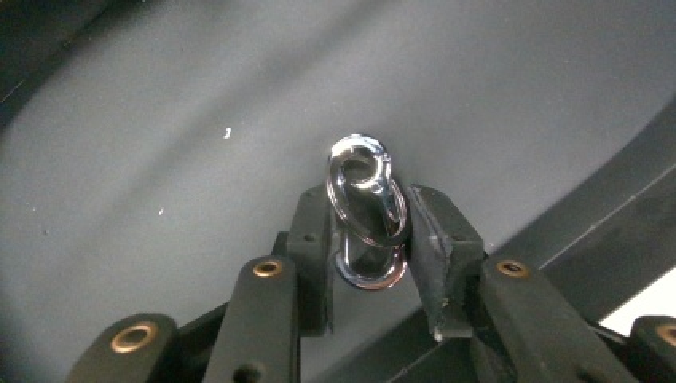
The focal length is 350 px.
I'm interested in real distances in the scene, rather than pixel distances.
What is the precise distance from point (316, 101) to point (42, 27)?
7.8cm

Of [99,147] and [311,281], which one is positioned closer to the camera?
[311,281]

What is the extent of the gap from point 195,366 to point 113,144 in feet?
0.256

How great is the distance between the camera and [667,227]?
0.349 ft

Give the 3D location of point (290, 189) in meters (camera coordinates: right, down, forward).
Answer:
(-0.015, -0.001, 0.111)

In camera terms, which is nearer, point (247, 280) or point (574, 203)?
point (247, 280)

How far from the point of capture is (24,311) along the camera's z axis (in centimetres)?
11.3

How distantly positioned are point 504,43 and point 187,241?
0.394 feet

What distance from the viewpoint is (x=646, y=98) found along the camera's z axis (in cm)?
11.3

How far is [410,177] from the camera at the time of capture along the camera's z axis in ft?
0.348

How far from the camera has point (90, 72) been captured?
104 mm

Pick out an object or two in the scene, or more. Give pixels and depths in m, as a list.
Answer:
- small silver metal clasp (365,209): 0.091 m

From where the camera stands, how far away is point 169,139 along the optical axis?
0.107 meters

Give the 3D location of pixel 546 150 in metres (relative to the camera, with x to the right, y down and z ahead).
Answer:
(0.070, -0.013, 0.114)

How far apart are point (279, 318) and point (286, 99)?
7.1 cm

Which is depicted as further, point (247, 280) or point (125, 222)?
point (125, 222)

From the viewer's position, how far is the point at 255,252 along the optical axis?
114mm

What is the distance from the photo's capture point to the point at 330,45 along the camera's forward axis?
106mm
